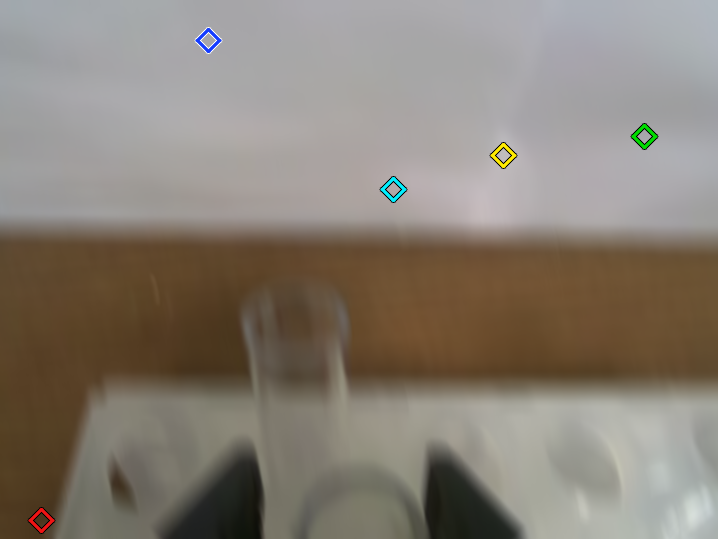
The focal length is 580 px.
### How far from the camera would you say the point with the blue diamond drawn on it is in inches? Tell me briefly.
8.6 inches.

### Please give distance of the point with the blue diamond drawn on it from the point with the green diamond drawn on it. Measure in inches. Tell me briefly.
approx 7.5 inches

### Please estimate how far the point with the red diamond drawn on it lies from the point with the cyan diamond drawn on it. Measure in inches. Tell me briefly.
They're about 7.6 inches apart.

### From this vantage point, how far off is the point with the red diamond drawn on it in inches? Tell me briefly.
That's 7.4 inches.

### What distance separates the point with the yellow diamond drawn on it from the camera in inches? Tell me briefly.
About 10.4 inches from the camera.

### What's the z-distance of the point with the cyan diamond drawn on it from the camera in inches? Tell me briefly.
Roughly 10.8 inches from the viewpoint.

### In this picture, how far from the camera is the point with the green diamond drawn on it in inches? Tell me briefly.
10.3 inches.

